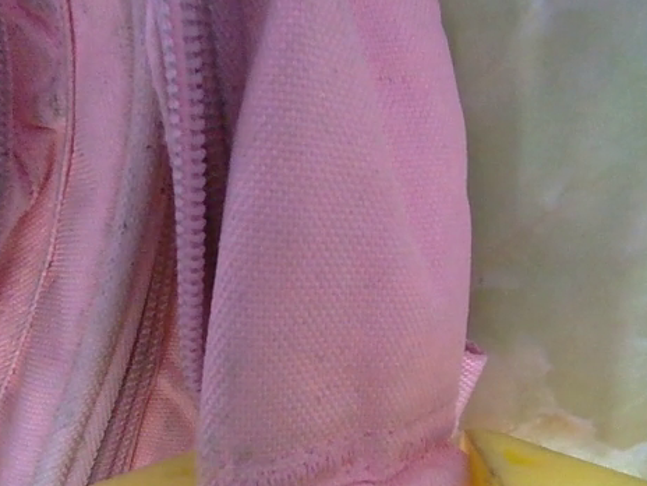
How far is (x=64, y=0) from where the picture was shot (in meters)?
0.119

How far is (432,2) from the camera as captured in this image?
8.4 centimetres

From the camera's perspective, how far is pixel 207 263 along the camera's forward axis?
0.084 m

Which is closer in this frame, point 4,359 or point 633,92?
point 633,92

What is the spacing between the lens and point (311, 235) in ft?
0.226

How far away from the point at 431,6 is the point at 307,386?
2.35 inches

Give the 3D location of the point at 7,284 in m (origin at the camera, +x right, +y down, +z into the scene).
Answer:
(-0.074, 0.010, 0.129)

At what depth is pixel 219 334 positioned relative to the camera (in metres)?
0.069

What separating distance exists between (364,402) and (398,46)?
0.050m

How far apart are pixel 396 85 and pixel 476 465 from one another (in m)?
0.057

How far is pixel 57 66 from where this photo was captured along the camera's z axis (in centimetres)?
12.1

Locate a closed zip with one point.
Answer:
[181,120]

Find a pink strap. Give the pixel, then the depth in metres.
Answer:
(326, 302), 0.069 metres

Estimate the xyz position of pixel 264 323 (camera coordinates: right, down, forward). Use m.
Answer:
(-0.007, 0.010, 0.067)

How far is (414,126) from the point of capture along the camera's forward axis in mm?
78

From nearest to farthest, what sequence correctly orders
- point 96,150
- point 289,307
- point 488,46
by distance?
point 289,307, point 488,46, point 96,150

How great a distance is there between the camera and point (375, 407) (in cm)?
7.2

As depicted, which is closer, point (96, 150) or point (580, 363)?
point (580, 363)

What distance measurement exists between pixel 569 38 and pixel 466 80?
17 mm
